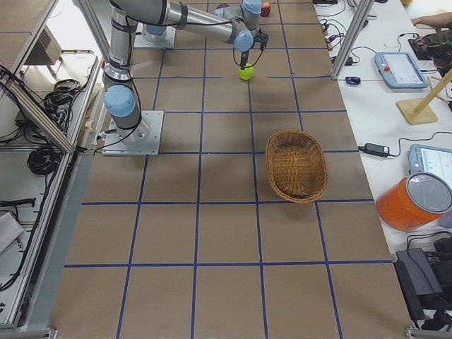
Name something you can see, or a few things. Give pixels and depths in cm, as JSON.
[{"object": "grey electronics box", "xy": [47, 51], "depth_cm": 220.8}, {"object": "coiled black cables", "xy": [42, 160], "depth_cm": 198.8}, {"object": "blue teach pendant", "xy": [397, 70], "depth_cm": 151.5}, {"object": "wooden stand", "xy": [421, 110], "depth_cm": 136.3}, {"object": "orange bucket", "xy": [417, 200], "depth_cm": 92.0}, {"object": "aluminium frame post", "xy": [361, 15], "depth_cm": 110.3}]
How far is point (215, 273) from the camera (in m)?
0.930
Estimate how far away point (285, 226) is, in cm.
101.0
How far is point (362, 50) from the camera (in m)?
1.645
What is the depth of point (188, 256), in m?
0.961
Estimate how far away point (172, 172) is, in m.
1.134
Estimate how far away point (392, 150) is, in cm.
127.0
